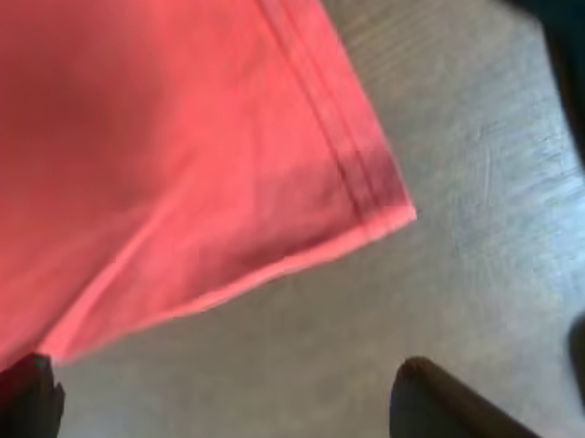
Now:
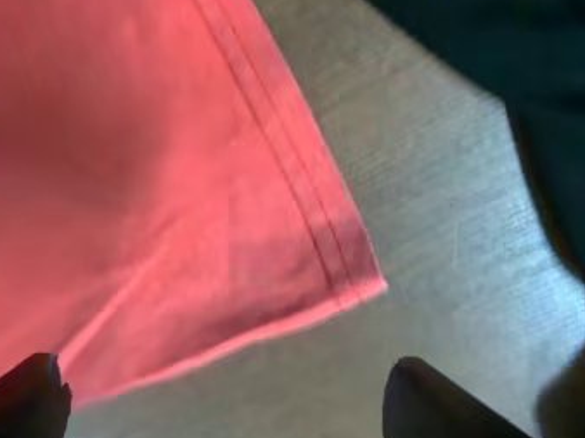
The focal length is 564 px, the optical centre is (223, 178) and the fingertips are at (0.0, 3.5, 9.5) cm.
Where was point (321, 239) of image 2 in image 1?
[348, 169]
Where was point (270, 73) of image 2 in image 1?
out of view
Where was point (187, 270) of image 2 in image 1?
[212, 204]
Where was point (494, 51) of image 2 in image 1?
out of view
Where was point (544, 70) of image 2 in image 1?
out of view
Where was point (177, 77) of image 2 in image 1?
[199, 1]
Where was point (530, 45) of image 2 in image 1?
out of view
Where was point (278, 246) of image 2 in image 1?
[304, 176]
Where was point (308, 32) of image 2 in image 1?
out of view
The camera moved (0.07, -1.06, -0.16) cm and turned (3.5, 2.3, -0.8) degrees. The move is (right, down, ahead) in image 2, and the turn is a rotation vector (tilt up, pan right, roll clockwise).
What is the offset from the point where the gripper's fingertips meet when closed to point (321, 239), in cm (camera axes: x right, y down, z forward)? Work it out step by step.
Same point in image 1: (348, 169)
Lens distortion: small
Without the rotation = (348, 169) rotated by (-3.5, -2.3, 0.8) degrees = (324, 205)
Disparity in y = 205 - 239 = -34 px
Pixels from centre = 205 - 178 = 27 px
Depth = (focal length * move down - pixels from centre * move ahead) / disparity = (564 * (-1.06) - 27 * (-0.16)) / (-34) = (-597.84 - (-4.32)) / (-34) = -593.52 / (-34) = 17.5 cm
Right of the camera = (x - centre x) * depth / focal length = (321 - 223) * 17.5 / 564 = 3.0 cm
Down from the camera = (y - centre y) * depth / focal length = (239 - 178) * 17.5 / 564 = 1.9 cm
From the fingertips = (right, down, depth) - fingertips = (3.0, 1.9, 17.5) - (0.0, 3.5, 9.5) = (3.0, -1.6, 8.0) cm
Is that point where the fingertips would close? no
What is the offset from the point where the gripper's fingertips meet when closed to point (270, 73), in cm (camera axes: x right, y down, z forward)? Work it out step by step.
Same point in image 1: out of view, so can't triangulate
Depth by eye ~ 16.4 cm
Right of the camera = (x - centre x) * depth / focal length = (270 - 223) * 16.4 / 564 = 1.4 cm
Down from the camera = (y - centre y) * depth / focal length = (73 - 178) * 16.4 / 564 = -3.1 cm
From the fingertips = (right, down, depth) - fingertips = (1.4, -3.1, 16.4) - (0.0, 3.5, 9.5) = (1.4, -6.6, 6.9) cm
Is that point where the fingertips would close? no
